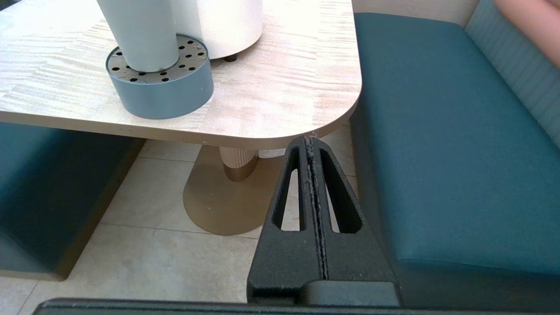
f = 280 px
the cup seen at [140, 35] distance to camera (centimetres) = 28.7
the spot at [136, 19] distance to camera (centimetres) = 27.4
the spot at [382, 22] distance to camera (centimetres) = 120.3
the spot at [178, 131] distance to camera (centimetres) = 32.5
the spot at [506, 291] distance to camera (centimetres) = 59.4
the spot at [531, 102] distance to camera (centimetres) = 86.5
